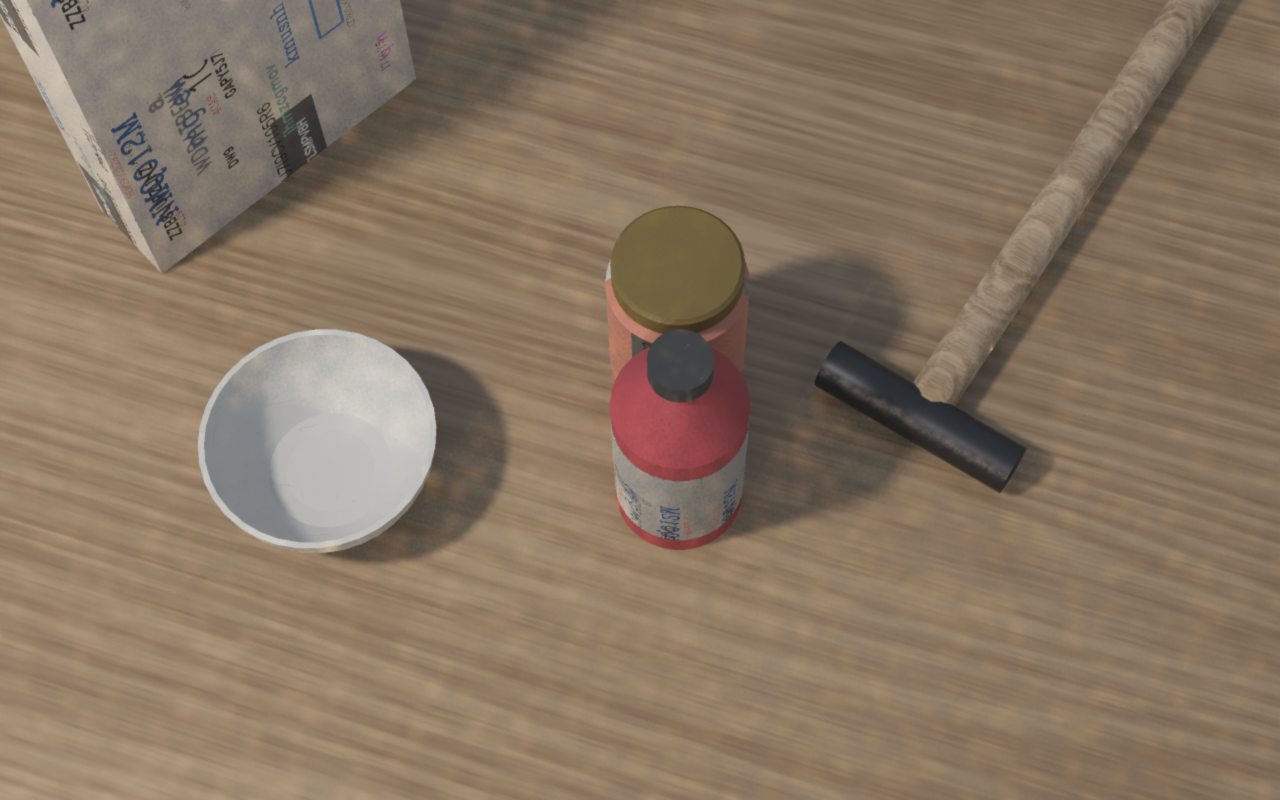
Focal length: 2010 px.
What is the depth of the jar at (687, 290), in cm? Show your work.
Actual size: about 6.9 cm
Edge pixels: (606, 295), (748, 288)
Size in pixels = sqrt((748 - 606)^2 + (295 - 288)^2) = 142 px
Depth = focal length * actual size / size in pixels = 2010 * 6.9 / 142 = 97.7 cm
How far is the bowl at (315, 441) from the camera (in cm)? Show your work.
Actual size: about 11.7 cm
Edge pixels: (198, 441), (434, 441)
Size in pixels = 434 - 198 = 236 px
Depth = focal length * actual size / size in pixels = 2010 * 11.7 / 236 = 99.6 cm
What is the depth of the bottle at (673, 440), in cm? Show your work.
Actual size: about 6.2 cm
Edge pixels: (612, 440), (747, 440)
Size in pixels = 747 - 612 = 135 px
Depth = focal length * actual size / size in pixels = 2010 * 6.2 / 135 = 92.3 cm
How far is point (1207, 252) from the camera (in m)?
1.085
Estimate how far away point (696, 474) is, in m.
0.929
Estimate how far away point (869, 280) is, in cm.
108.1
